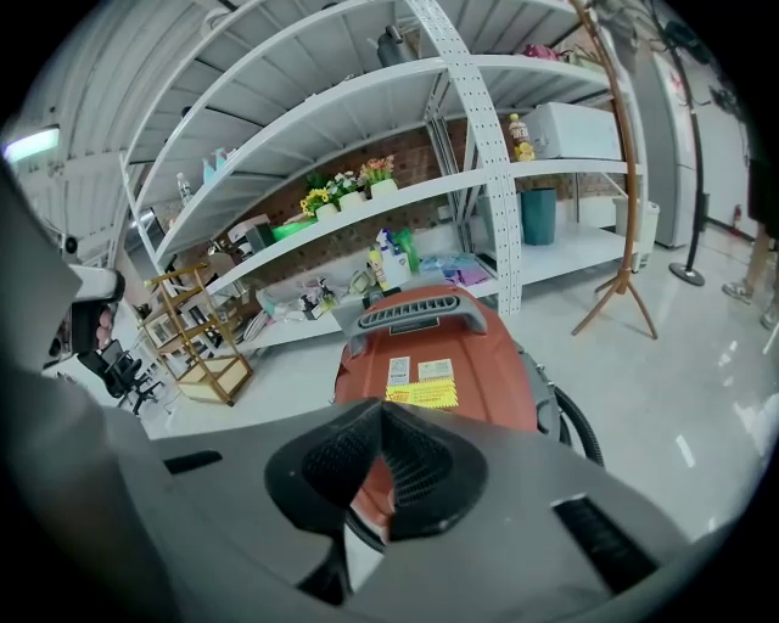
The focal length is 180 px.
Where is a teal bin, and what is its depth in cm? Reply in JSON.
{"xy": [539, 205], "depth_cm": 67.1}
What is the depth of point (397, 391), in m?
0.162
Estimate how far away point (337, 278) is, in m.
1.399
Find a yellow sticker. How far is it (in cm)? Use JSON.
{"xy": [433, 394], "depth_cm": 14.8}
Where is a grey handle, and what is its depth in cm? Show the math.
Location: (409, 314)
Opposite edges: (348, 333), (479, 311)
Size in the image = √((479 - 348)² + (333 - 311)²) = 133 px
Real size ≈ 13.4 cm
Distance = focal length · real size / size in the image = 180 · 13.4 / 133 = 18.1 cm
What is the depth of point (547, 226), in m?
0.719
